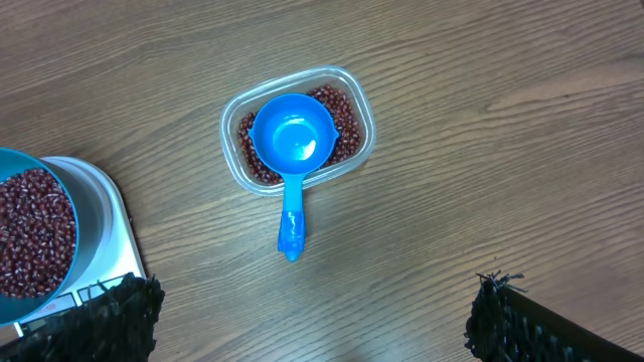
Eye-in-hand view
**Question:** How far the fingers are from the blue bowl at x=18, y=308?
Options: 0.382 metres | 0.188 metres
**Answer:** 0.382 metres

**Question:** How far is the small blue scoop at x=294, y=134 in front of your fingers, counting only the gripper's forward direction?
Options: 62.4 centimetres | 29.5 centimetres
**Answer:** 29.5 centimetres

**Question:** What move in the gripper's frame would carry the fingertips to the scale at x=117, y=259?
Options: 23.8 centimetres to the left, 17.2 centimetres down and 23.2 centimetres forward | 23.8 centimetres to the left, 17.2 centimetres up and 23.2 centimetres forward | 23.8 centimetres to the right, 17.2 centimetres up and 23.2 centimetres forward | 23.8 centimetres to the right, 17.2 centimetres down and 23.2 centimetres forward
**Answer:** 23.8 centimetres to the left, 17.2 centimetres down and 23.2 centimetres forward

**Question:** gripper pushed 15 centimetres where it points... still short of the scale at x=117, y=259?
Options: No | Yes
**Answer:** Yes

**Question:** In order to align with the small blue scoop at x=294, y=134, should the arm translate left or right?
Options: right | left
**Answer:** left

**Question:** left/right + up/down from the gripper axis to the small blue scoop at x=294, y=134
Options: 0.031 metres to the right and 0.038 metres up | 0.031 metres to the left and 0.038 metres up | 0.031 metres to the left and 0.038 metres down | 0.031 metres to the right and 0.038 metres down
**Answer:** 0.031 metres to the left and 0.038 metres down

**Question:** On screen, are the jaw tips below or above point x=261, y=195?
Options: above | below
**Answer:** below

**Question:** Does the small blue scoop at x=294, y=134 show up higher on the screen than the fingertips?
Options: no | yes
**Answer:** yes

